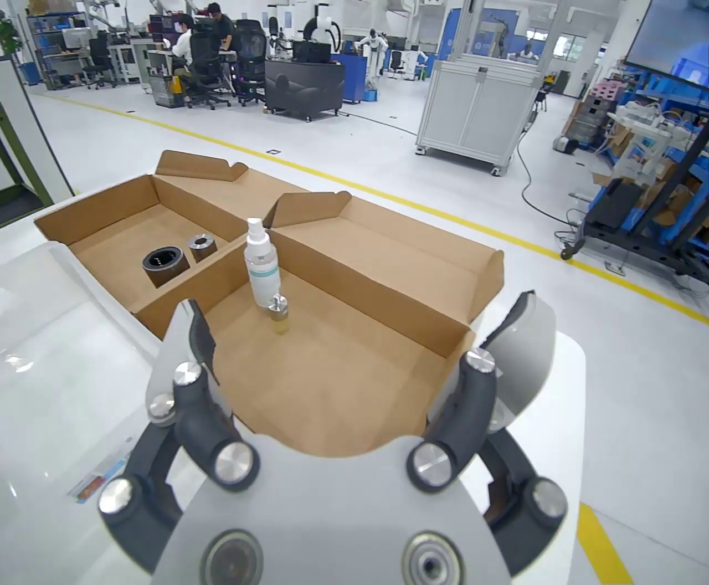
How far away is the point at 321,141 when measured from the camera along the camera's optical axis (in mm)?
2988

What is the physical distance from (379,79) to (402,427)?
8522 millimetres

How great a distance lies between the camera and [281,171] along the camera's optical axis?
225.2 centimetres

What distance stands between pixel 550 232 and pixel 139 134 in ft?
13.40

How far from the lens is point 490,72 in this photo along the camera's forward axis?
2.26 meters

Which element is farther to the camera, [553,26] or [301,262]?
[553,26]

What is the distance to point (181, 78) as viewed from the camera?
3.70 metres

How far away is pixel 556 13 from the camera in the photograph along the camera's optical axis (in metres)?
1.86

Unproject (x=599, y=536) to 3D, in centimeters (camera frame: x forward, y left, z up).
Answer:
(66.8, -77.4, -76.0)

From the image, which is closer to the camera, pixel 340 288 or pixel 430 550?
pixel 430 550

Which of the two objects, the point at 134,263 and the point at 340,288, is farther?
the point at 134,263

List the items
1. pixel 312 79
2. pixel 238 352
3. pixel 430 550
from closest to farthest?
pixel 430 550, pixel 238 352, pixel 312 79

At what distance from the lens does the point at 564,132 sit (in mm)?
3530

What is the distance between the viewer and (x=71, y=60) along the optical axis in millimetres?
4136

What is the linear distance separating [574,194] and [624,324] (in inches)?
66.63

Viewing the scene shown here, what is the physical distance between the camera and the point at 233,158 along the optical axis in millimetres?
2400

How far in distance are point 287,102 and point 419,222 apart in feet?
12.93

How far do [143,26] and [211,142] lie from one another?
3.68 meters

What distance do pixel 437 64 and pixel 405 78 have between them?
542.2 centimetres

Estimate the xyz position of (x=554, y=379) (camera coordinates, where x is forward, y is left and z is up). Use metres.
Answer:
(0.339, -0.288, -0.130)

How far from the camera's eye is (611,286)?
1486mm

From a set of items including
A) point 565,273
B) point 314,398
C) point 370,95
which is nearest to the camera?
point 314,398

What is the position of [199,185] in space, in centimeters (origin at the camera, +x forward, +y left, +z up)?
(55.1, 30.2, 20.6)
